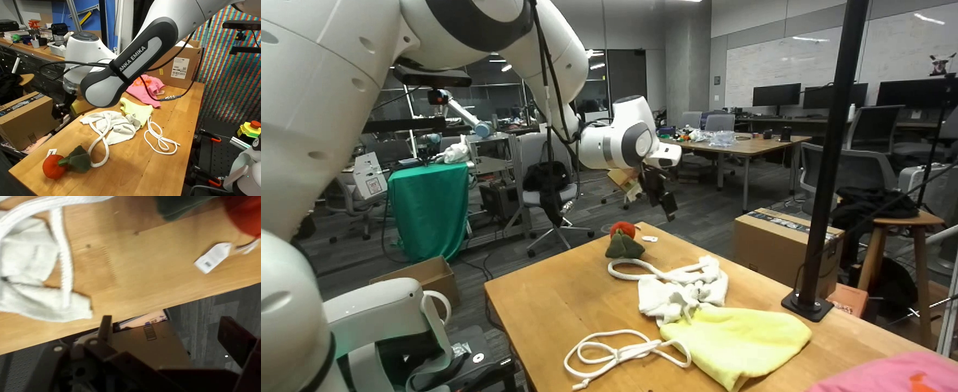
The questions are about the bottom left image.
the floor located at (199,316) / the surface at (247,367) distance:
1.450 metres
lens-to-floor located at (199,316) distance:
1.461 metres
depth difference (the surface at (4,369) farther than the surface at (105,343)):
0.988 metres
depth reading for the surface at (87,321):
0.354 metres
